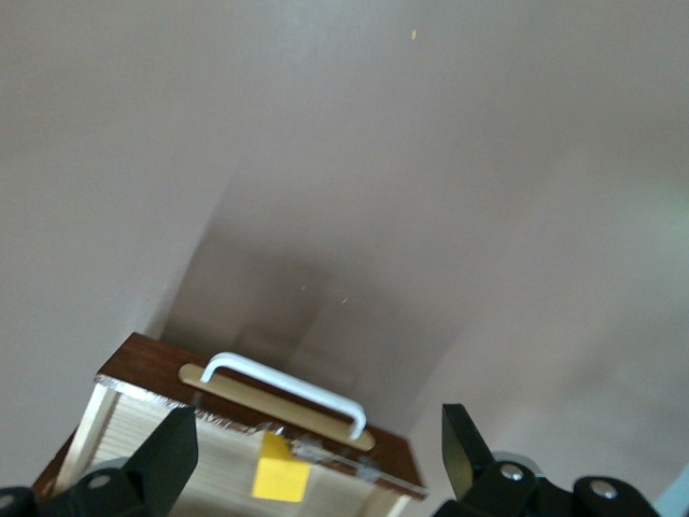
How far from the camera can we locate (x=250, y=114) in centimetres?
45.0

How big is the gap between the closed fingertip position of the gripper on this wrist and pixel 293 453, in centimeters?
24.5

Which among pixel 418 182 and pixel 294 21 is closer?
pixel 294 21

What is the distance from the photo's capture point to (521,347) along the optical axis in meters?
0.571

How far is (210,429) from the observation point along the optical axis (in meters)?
0.436

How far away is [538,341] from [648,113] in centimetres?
31.0

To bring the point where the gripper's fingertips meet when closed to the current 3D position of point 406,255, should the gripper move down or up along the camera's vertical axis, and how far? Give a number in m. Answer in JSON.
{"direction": "up", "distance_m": 0.065}

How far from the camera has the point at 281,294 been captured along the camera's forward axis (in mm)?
519

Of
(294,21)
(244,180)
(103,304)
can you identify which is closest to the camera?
(294,21)

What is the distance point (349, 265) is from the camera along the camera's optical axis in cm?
51.4

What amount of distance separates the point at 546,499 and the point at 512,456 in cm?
61.5

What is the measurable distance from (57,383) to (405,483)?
0.455m

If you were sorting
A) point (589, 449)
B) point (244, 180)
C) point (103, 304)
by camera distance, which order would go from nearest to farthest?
point (244, 180) < point (103, 304) < point (589, 449)

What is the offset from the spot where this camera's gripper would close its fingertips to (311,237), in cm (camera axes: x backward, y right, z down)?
(-33.5, -3.2, -8.7)

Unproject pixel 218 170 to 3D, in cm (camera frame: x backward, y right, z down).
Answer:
(-46.6, -14.5, -10.0)

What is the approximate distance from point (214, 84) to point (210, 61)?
2.2 centimetres

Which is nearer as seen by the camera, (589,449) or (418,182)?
(418,182)

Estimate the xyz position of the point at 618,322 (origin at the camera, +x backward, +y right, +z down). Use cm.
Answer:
(-57.0, 37.4, 8.6)

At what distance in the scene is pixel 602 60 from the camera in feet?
1.502

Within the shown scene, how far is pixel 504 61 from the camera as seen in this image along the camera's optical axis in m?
0.451

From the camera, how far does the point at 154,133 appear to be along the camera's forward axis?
17.62 inches

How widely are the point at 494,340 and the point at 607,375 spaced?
18.8cm

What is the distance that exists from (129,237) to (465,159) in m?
0.400

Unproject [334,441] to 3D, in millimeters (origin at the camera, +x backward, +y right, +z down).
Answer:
(-405, -13, 177)

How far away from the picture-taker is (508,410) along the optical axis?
0.603 m

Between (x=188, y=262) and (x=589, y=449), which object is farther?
(x=589, y=449)

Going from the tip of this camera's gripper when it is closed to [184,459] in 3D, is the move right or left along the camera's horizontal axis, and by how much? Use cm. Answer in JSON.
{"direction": "left", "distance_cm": 4.3}
